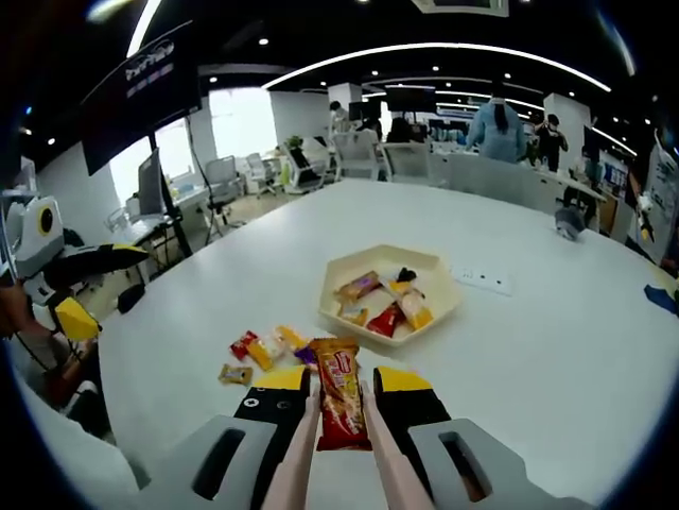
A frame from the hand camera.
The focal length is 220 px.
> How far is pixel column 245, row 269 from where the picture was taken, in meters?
0.45 meters
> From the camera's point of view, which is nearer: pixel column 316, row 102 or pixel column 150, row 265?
pixel column 150, row 265
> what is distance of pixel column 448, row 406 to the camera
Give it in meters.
0.18 meters
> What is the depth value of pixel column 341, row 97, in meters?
4.98 meters
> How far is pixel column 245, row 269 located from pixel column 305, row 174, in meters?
2.09 meters
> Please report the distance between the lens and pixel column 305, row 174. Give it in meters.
2.29 meters
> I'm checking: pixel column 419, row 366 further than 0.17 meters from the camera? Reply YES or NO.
YES
